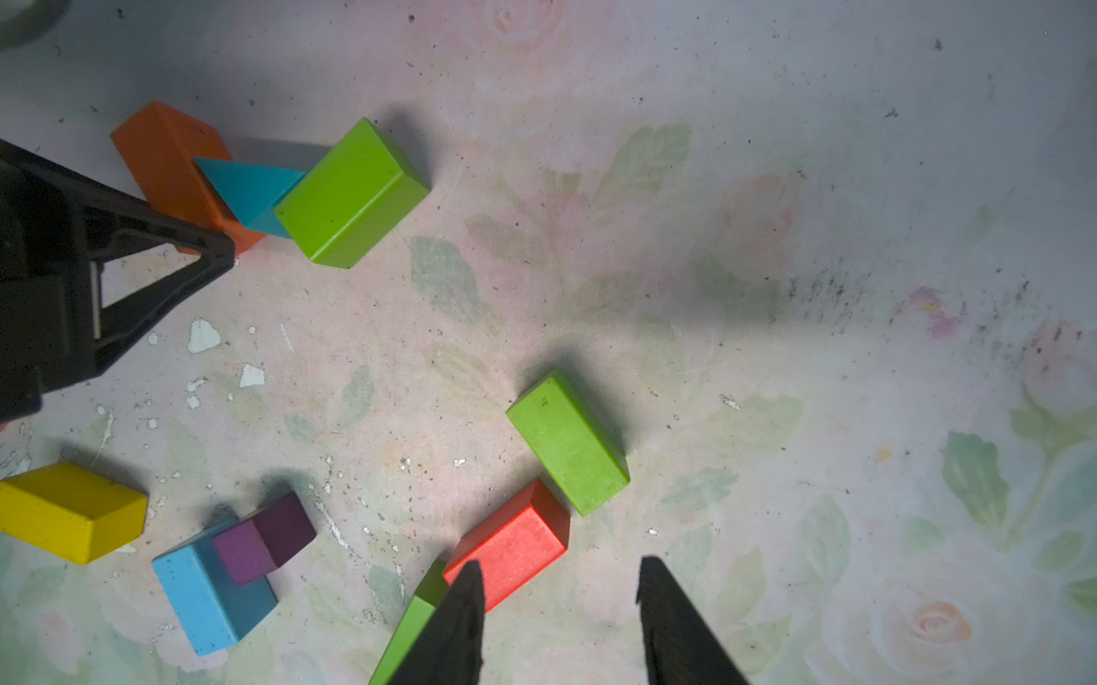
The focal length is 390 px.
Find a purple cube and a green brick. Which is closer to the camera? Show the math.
Purple cube: pixel (260, 543), depth ≈ 20.2 cm
Green brick: pixel (352, 198), depth ≈ 17.8 cm
Comparison: 17.8 < 20.2
Closer: green brick
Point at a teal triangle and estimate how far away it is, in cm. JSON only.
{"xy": [249, 186], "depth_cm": 18.2}
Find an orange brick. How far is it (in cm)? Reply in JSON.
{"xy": [161, 138], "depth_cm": 17.7}
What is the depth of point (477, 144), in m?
0.200
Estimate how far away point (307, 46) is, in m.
0.201
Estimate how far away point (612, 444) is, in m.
0.200
